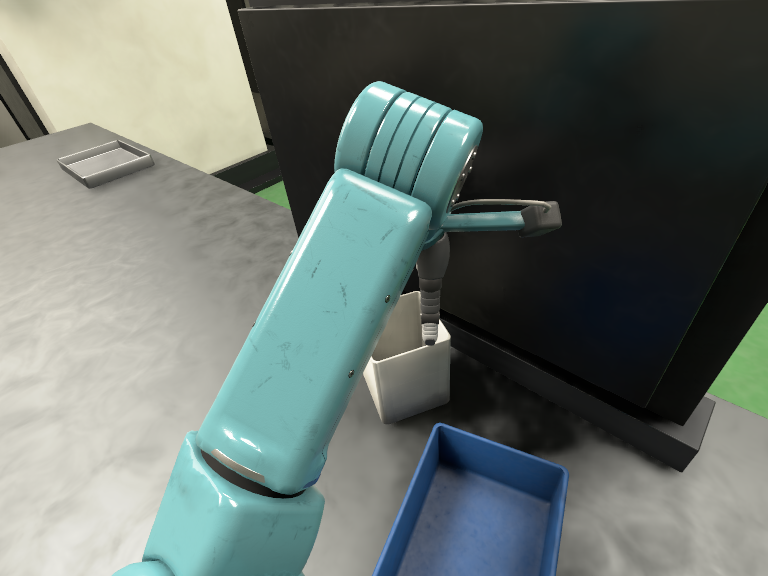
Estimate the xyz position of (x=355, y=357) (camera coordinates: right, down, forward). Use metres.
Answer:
(-0.014, 0.034, 0.197)

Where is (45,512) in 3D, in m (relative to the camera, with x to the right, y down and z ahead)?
(-0.415, 0.275, 0.495)

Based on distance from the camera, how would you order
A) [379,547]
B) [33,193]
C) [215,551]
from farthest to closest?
[33,193]
[379,547]
[215,551]

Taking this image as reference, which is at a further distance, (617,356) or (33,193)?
(33,193)

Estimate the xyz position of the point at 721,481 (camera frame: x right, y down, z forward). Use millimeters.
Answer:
(376, 216, 451)

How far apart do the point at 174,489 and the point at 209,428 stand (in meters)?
0.04

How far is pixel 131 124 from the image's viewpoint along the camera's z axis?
8.380ft

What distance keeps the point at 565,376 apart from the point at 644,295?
0.20 m

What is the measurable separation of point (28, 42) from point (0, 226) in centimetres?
163.4

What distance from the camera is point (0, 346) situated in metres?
0.74

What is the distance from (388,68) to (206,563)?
42.3 cm

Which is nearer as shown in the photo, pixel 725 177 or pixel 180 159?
pixel 725 177

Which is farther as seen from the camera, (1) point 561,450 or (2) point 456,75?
(1) point 561,450

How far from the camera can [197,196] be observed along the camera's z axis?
3.834ft

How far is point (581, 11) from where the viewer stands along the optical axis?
0.911 ft

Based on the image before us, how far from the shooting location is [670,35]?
0.831 ft

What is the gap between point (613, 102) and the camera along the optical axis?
0.29m

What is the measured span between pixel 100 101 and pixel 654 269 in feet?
9.88

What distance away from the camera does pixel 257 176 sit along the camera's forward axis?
3.29 meters

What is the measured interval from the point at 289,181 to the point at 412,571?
0.56 metres

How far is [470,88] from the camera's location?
362 mm

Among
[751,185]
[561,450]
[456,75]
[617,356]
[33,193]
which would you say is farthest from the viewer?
[33,193]

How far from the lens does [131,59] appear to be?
7.972 feet
